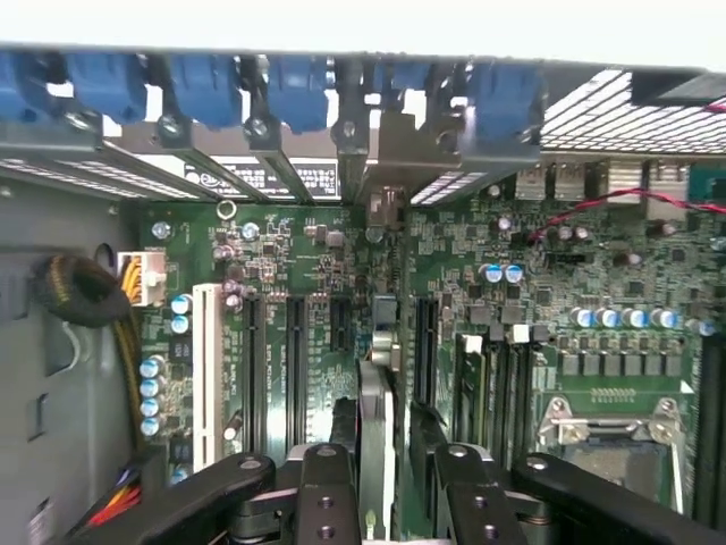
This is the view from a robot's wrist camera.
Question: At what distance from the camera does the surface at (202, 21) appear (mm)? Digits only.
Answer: 60

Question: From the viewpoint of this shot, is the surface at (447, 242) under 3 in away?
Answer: no

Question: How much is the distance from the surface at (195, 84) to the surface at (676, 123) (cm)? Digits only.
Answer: 14.1

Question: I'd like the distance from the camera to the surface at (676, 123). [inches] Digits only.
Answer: 5.4

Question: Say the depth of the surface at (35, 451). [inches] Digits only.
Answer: 6.0

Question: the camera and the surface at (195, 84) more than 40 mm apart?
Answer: yes

